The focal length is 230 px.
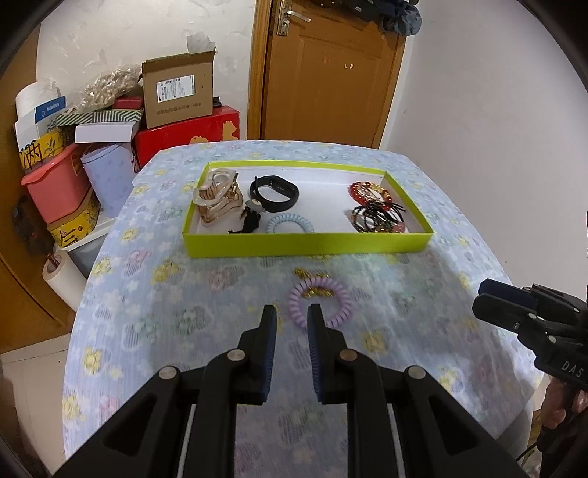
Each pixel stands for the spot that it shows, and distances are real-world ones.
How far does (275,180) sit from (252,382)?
26.4 cm

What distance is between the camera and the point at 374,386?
0.198 feet

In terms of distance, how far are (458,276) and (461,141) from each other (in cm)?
115.0

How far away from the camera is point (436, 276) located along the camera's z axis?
0.755ft

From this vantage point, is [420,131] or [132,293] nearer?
[132,293]

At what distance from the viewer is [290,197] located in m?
0.291

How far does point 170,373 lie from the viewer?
6.5 centimetres

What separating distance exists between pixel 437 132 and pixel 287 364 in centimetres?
142.7

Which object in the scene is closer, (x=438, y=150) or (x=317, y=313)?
(x=317, y=313)

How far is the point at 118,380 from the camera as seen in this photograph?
120 millimetres

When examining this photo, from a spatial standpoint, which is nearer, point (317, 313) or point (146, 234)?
point (317, 313)

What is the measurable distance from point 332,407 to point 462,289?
8.40 inches

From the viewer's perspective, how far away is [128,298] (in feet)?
0.563

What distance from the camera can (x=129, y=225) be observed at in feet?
0.774

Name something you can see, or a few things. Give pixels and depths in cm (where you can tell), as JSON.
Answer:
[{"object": "wooden door", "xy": [330, 74], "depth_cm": 83.1}, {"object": "black band", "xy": [273, 191]}, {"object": "red bead bracelet", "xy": [367, 191]}, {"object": "pink tub", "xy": [55, 183]}, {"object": "pale blue coil", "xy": [290, 222], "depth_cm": 26.1}, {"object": "purple coil hair tie", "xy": [339, 292]}]

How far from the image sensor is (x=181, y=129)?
2.071 feet

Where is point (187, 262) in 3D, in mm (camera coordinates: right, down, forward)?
(-103, 10, 209)

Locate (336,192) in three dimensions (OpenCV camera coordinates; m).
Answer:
(0.067, -0.089, 0.320)
